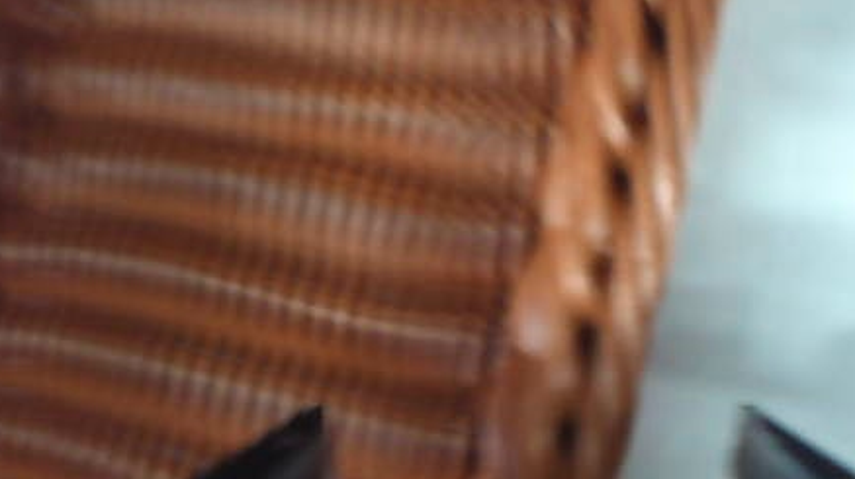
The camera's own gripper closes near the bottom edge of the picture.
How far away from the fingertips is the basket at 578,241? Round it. 3 centimeters
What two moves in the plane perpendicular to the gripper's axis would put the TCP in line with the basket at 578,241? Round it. 1 centimeter to the right and 3 centimeters up
